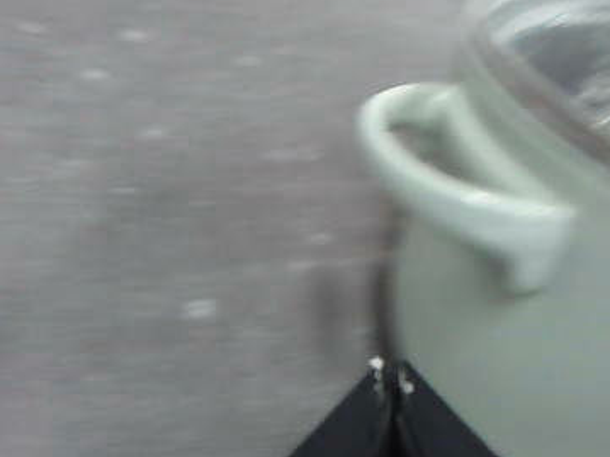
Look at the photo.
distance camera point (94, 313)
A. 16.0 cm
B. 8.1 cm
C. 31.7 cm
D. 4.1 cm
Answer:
C
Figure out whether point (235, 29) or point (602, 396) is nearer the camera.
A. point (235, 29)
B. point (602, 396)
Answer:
B
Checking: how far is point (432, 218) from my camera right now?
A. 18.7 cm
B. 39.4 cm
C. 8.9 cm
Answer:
A
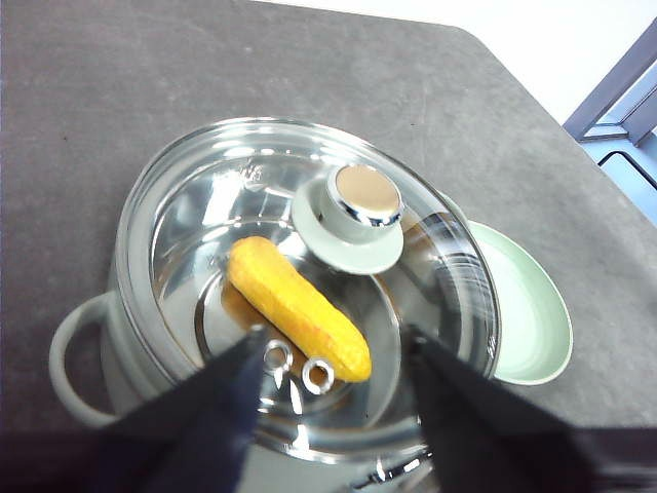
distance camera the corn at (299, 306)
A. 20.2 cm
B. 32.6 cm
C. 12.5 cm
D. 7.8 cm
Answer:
B
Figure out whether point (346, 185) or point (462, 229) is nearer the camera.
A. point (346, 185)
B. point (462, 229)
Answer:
A
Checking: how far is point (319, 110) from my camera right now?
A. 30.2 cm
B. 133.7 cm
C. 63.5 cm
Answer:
C
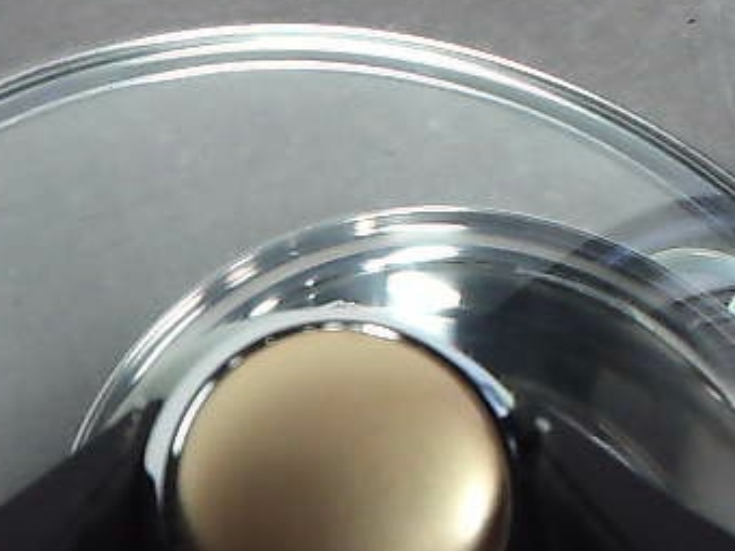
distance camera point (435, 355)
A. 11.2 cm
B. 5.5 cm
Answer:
A
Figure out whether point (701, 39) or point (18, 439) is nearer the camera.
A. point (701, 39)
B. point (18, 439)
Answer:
B
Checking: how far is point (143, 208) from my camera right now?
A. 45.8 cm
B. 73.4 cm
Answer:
A
